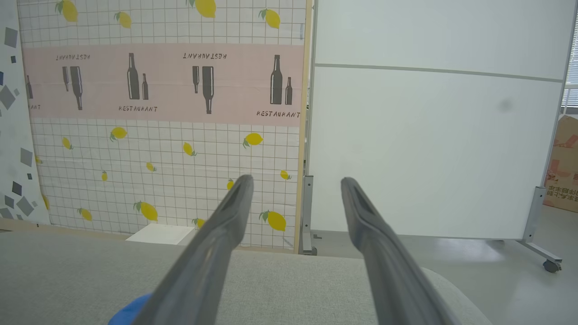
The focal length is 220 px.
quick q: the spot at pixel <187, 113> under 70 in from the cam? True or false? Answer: true
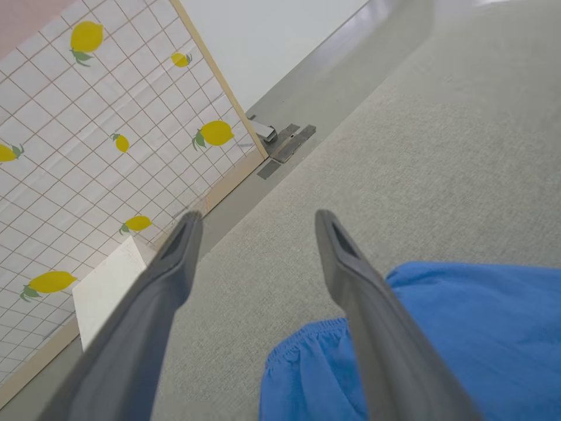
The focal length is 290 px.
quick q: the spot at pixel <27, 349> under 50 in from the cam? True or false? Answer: true
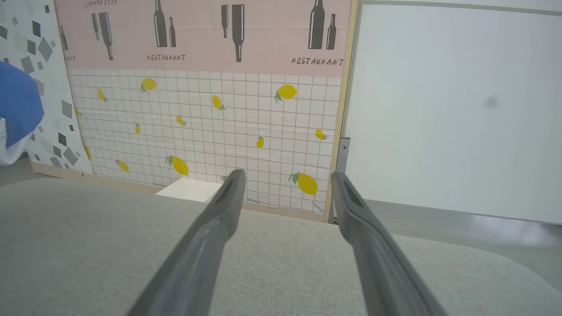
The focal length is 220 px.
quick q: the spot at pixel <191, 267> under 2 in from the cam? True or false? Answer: false
